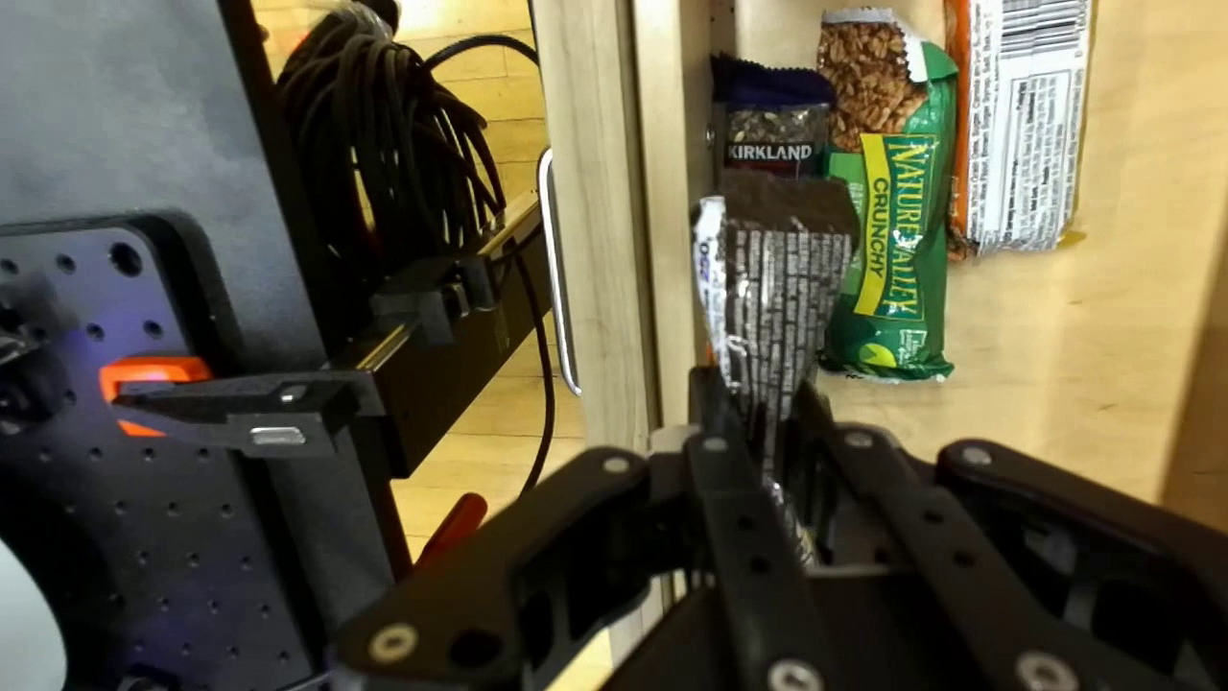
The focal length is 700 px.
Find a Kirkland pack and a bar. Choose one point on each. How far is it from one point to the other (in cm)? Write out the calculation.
Kirkland pack: pixel (771, 119), depth ≈ 24.7 cm
Bar: pixel (778, 297), depth ≈ 13.9 cm
Gap across the image ≈ 7.2 cm
Depth gap = 24.7 − 13.9 = 10.8 cm
Straight-line distance = √(gap across the image² + depth gap²) = √(7.2² + 10.8²) = 13.0 cm
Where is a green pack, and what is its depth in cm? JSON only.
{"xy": [896, 249], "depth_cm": 24.4}
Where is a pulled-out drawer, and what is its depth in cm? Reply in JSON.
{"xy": [670, 145], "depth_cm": 19.0}
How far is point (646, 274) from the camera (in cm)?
19.9
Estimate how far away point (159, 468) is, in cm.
27.4
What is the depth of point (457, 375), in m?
0.52
